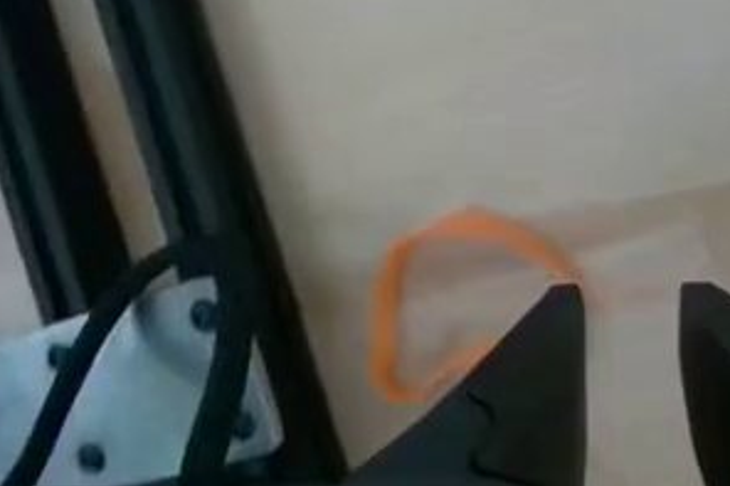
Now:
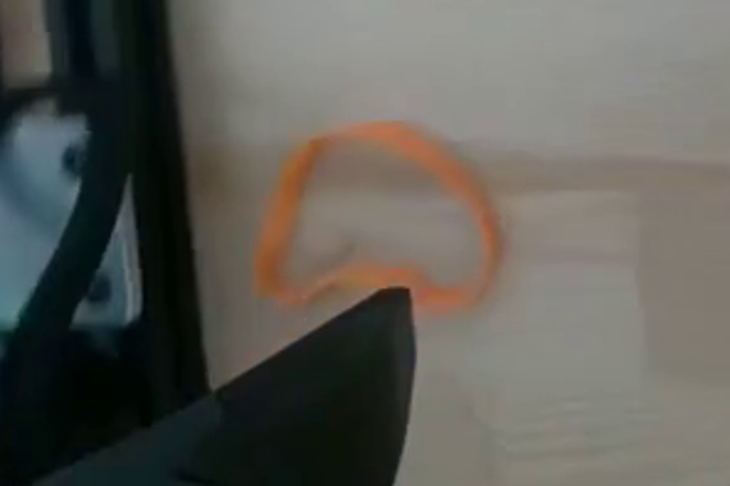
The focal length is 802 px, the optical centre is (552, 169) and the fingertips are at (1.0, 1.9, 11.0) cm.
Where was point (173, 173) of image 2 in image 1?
[287, 309]
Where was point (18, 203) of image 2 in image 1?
[167, 362]
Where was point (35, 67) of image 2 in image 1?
[155, 243]
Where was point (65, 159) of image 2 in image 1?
[192, 315]
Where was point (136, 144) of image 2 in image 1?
[252, 283]
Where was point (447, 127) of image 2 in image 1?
[513, 205]
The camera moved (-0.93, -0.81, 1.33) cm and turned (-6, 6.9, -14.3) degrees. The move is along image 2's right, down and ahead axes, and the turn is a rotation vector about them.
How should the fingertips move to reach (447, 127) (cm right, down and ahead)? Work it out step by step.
Same point in image 1: (513, 205)
Lens distortion: small
With the camera's turn undone = (513, 205) rotated by (6, -6.9, 14.3) degrees = (419, 99)
Parallax in x = 419 - 447 = -28 px
Pixels from centre = 419 - 552 = -133 px
Depth = (focal length × move right - pixels from centre × move ahead) / parallax = (802 × (-0.93) - (-133) × 1.33) / (-28) = (-745.86 - (-176.89)) / (-28) = -568.97 / (-28) = 20.3 cm
Right of the camera = (x - centre x) × depth / focal length = (447 - 552) × 20.3 / 802 = -2.7 cm
Down from the camera = (y - centre y) × depth / focal length = (127 - 169) × 20.3 / 802 = -1.1 cm
Offset = (right, down, depth) - fingertips = (-2.7, -1.1, 20.3) - (1.0, 1.9, 11.0) = (-3.7, -3.0, 9.3) cm
Between the fingers? no
